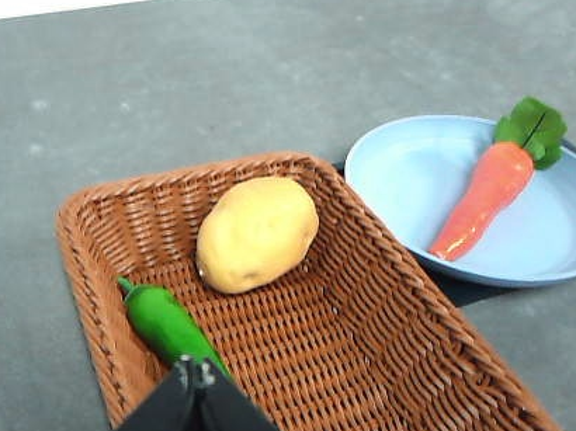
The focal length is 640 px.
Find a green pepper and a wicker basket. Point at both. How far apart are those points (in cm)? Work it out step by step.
Green pepper: at (165, 323), depth: about 36.3 cm
Wicker basket: at (410, 378), depth: about 35.9 cm
Offset in the image plane: about 14.1 cm
Depth offset = 36.3 - 35.9 = 0.4 cm
Total distance = sqrt(offset in the image plane^2 + depth offset^2) = sqrt(14.1^2 + 0.4^2) = 14.1 cm
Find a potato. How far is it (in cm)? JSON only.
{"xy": [256, 233], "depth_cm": 38.4}
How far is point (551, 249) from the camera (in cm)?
47.1
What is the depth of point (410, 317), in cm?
36.1
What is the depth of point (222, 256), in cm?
38.5
